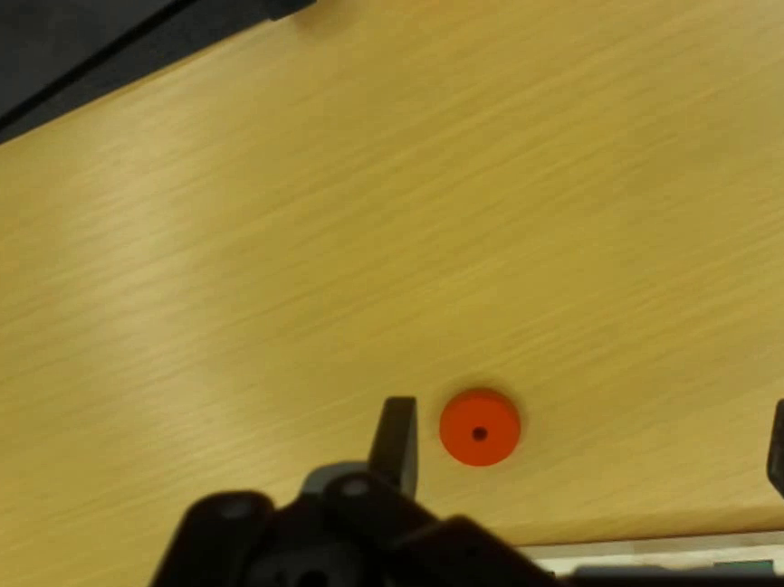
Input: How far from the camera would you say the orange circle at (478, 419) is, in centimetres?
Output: 29.7
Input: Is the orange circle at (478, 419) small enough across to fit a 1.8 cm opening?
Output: no
